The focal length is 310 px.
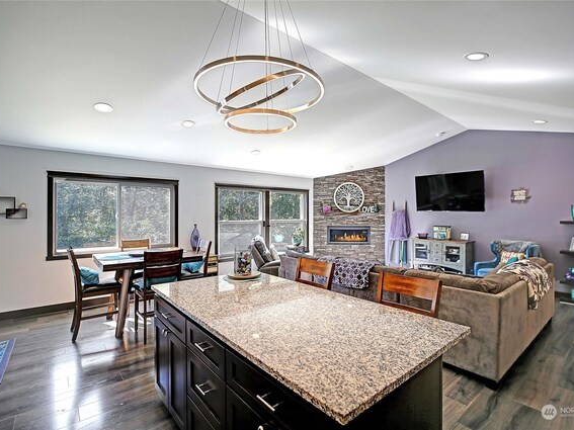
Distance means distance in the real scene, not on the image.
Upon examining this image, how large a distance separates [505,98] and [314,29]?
2506 mm

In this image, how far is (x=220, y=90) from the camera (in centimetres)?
332

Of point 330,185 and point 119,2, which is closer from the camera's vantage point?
point 119,2

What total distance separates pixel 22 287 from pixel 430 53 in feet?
18.4

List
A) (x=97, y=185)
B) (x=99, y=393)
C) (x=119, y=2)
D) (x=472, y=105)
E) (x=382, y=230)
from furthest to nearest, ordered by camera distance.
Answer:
1. (x=382, y=230)
2. (x=97, y=185)
3. (x=472, y=105)
4. (x=99, y=393)
5. (x=119, y=2)

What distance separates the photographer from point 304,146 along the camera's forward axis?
5.49 m

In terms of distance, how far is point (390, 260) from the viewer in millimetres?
7338

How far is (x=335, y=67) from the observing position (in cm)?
328

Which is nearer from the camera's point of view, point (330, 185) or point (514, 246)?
point (514, 246)

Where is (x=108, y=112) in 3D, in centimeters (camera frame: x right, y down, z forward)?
(-201, -116, 352)

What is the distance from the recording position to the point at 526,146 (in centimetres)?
542

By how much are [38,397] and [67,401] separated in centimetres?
26

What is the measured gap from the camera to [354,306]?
1.73 metres

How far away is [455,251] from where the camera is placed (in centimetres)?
594

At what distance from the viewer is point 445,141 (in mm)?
6484

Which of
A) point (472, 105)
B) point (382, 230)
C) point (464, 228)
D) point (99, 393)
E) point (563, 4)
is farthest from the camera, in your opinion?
point (382, 230)

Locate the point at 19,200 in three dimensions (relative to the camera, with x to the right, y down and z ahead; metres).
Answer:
(-3.64, -0.19, 4.28)

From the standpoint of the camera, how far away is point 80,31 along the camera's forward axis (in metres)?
2.30

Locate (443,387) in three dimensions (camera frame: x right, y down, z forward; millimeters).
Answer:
(1269, 1390, 2471)

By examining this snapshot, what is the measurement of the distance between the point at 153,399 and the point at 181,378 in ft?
2.68

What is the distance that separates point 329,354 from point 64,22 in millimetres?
2760

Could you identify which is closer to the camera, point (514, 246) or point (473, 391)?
point (473, 391)

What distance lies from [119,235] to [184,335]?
13.1 ft
